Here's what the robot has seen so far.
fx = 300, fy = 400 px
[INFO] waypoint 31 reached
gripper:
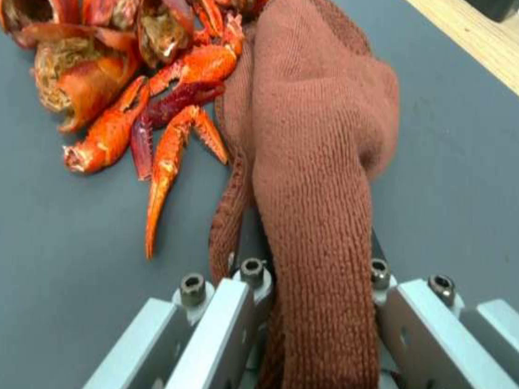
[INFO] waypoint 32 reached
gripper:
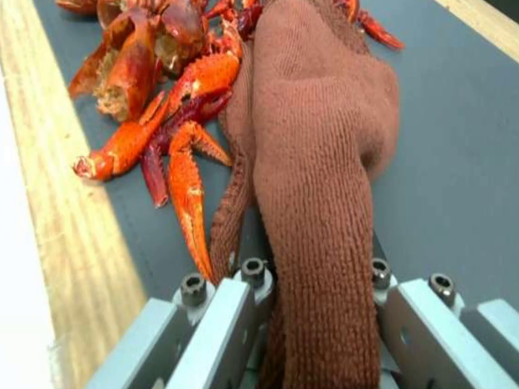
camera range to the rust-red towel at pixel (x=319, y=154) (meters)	0.10
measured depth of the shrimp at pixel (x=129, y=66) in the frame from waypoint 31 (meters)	0.16
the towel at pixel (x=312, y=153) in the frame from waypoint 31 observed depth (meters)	0.10
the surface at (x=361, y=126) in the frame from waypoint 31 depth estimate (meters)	0.10
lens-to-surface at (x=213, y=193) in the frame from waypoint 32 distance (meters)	0.13
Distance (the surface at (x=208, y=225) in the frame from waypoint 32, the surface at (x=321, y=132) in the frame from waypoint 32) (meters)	0.05
